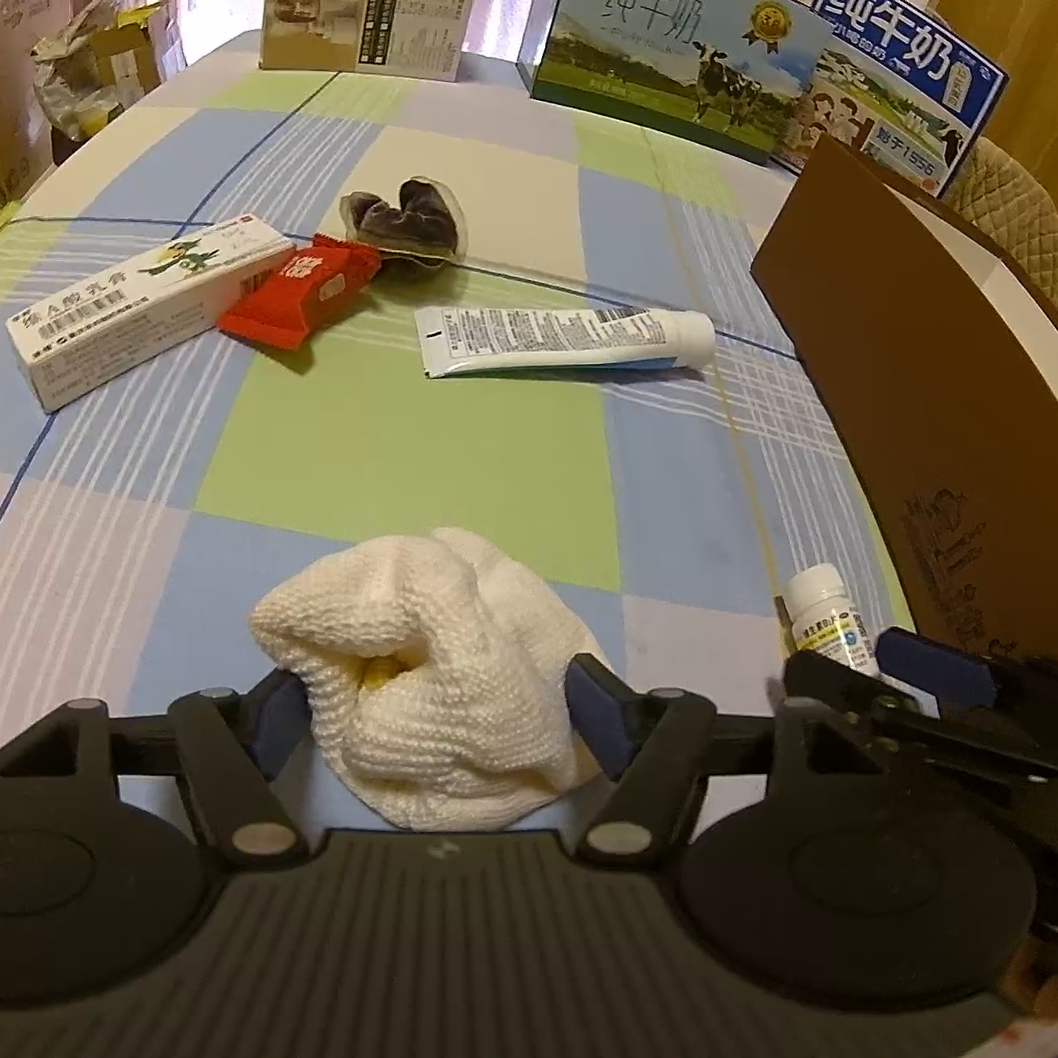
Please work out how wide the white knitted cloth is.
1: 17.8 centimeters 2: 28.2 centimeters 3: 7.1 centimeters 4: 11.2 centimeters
3: 7.1 centimeters
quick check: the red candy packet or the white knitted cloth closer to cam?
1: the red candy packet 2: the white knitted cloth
2: the white knitted cloth
